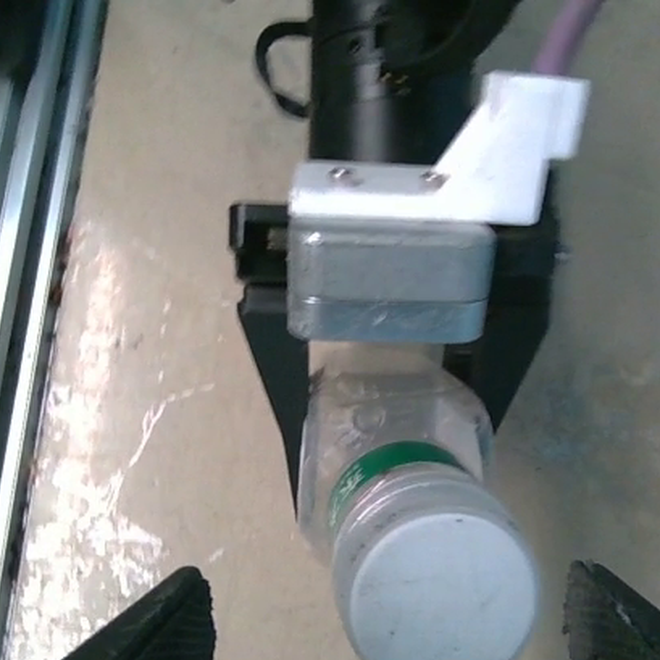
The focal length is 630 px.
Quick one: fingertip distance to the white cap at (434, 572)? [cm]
2.4cm

